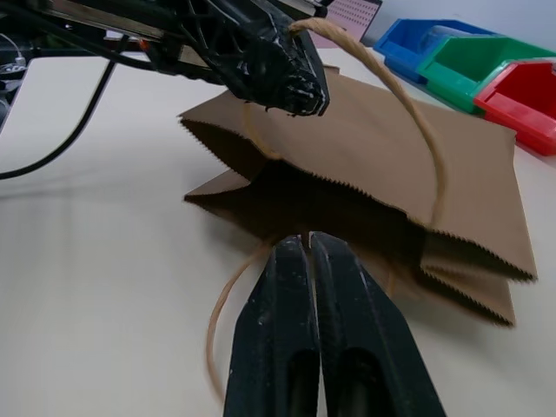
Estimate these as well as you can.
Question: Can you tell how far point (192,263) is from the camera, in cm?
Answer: About 22 centimetres

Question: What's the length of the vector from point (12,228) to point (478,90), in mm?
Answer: About 548 millimetres

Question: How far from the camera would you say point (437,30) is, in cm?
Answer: About 61 centimetres

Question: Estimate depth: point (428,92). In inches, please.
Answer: About 22 inches

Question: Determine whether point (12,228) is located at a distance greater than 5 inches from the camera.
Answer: Yep

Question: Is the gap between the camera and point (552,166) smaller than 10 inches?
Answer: Nope

